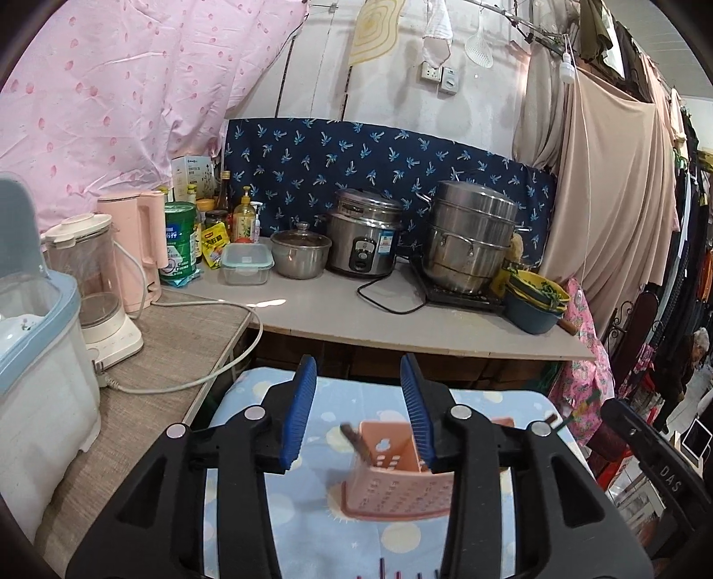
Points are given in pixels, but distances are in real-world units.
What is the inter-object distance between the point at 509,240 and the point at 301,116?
0.941 meters

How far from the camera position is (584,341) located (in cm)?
76.9

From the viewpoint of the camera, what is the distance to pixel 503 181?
988 mm

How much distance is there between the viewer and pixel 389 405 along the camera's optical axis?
1.500 feet

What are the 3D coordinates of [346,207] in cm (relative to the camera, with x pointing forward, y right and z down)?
(80.4, -3.4, -24.6)

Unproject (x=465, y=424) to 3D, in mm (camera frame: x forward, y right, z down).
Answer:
(69, 32, 40)

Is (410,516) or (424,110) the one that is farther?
(424,110)

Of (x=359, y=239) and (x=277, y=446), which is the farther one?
(x=359, y=239)

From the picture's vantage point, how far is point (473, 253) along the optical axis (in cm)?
72.9

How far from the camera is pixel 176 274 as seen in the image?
60.1 centimetres

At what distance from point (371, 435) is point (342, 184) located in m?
0.944

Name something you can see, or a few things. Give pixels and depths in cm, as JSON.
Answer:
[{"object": "pink holder", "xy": [395, 475], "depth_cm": 20.1}]

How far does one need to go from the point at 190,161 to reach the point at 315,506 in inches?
40.47

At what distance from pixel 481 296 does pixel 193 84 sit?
1.164 metres

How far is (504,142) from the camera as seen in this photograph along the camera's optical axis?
3.358 ft

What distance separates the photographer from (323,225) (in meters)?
1.087

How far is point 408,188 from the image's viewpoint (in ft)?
3.312

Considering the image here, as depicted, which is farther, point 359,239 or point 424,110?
point 424,110
